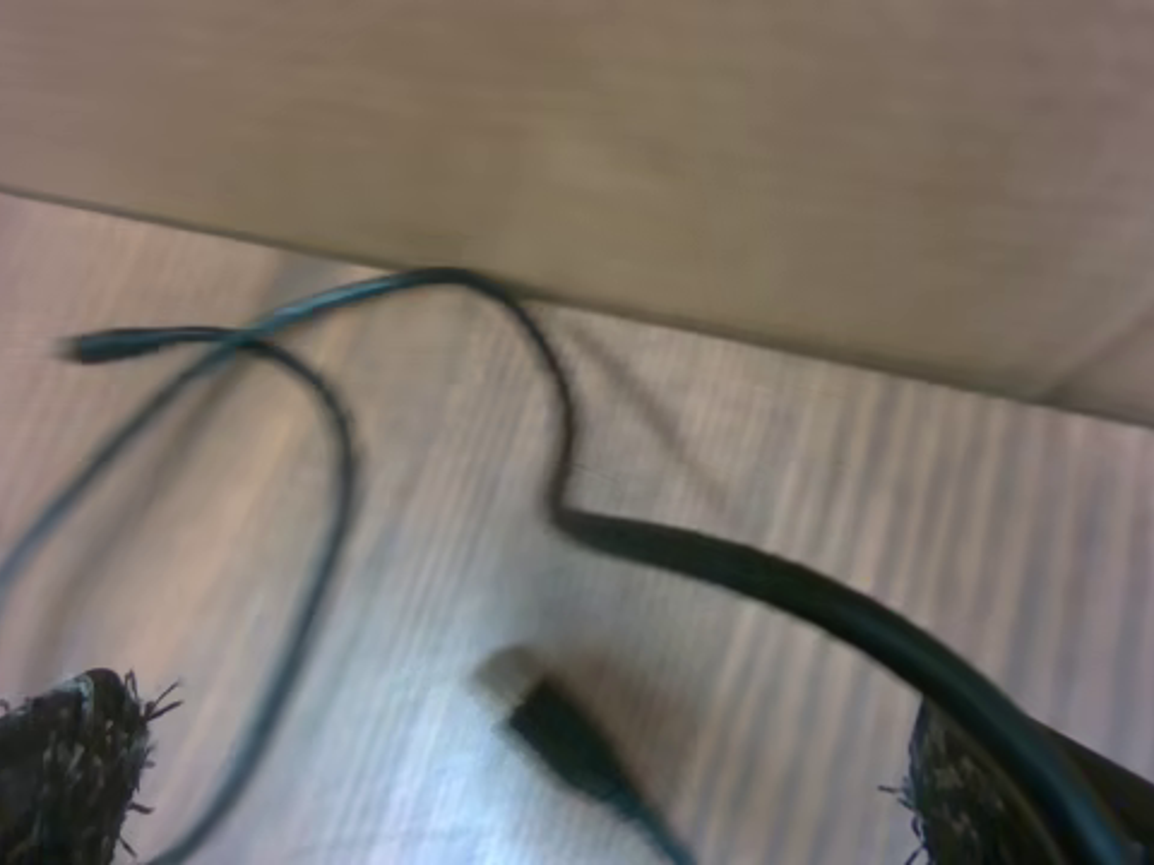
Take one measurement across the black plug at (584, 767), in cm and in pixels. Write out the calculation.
Physical size ≈ 1.4 cm
Edge pixels: (567, 785), (610, 742)
Size in pixels = sqrt((610 - 567)^2 + (785 - 742)^2) = 61 px
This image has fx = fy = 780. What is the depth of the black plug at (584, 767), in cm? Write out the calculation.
Depth = focal length * physical size / size in pixels = 780 * 1.4 / 61 = 17.9 cm
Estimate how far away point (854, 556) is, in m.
0.184
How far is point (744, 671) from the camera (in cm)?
18.2
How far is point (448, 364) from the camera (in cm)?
22.4
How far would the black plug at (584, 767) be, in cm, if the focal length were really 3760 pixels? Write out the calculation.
Depth = focal length * physical size / size in pixels = 3760 * 1.4 / 61 = 86.3 cm
